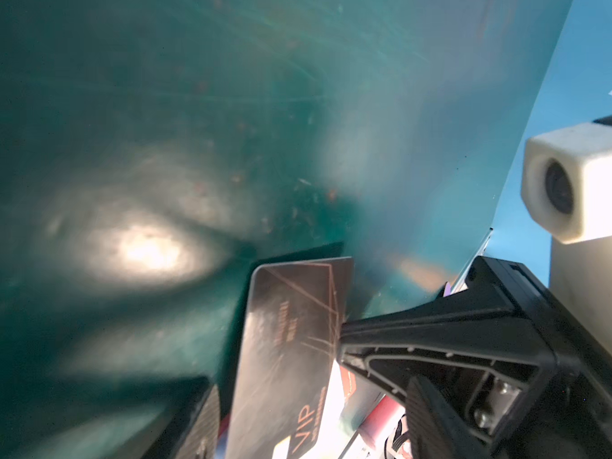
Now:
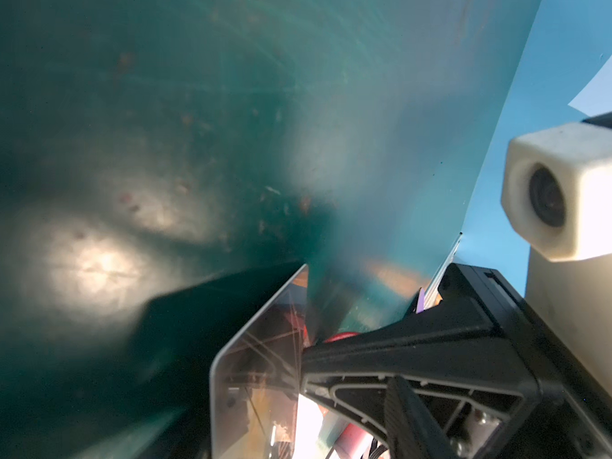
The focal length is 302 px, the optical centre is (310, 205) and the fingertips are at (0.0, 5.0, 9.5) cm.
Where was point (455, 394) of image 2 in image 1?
[479, 365]
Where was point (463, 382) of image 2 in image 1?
[485, 353]
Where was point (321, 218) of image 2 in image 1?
[345, 207]
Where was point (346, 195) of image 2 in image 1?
[370, 188]
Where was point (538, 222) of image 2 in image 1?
[553, 210]
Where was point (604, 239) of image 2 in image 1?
[609, 222]
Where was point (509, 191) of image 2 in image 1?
[527, 184]
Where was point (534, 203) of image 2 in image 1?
[549, 194]
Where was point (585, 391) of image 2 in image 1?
[603, 367]
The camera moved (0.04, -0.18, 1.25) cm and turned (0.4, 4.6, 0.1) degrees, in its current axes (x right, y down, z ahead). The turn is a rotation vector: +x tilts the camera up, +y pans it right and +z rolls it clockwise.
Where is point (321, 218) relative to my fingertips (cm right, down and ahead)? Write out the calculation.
In image 1: (345, 207)
Lens distortion: small
Corrected for the turn = (345, 207) rotated by (-0.4, -4.6, -0.1) degrees = (321, 209)
Disparity in y = 209 - 218 = -9 px, too small to triangulate
Depth by eye ≈ 9.5 cm
Right of the camera = (x - centre x) * depth / focal length = (321 - 310) * 9.5 / 302 = 0.3 cm
Down from the camera = (y - centre y) * depth / focal length = (218 - 205) * 9.5 / 302 = 0.4 cm
From the fingertips = (right, down, depth) - fingertips = (0.3, 0.4, 9.5) - (0.0, 5.0, 9.5) = (0.3, -4.6, 0.0) cm
Between the fingers? no
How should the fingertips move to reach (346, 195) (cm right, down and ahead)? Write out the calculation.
In image 1: (370, 188)
Lens distortion: small
Corrected for the turn = (370, 188) rotated by (-0.4, -4.6, -0.1) degrees = (345, 190)
Disparity in y = 190 - 195 = -5 px, too small to triangulate
Depth by eye ≈ 10.4 cm
Right of the camera = (x - centre x) * depth / focal length = (346 - 310) * 10.4 / 302 = 1.2 cm
Down from the camera = (y - centre y) * depth / focal length = (195 - 205) * 10.4 / 302 = -0.3 cm
From the fingertips = (right, down, depth) - fingertips = (1.2, -0.3, 10.4) - (0.0, 5.0, 9.5) = (1.2, -5.3, 0.9) cm
Between the fingers? no
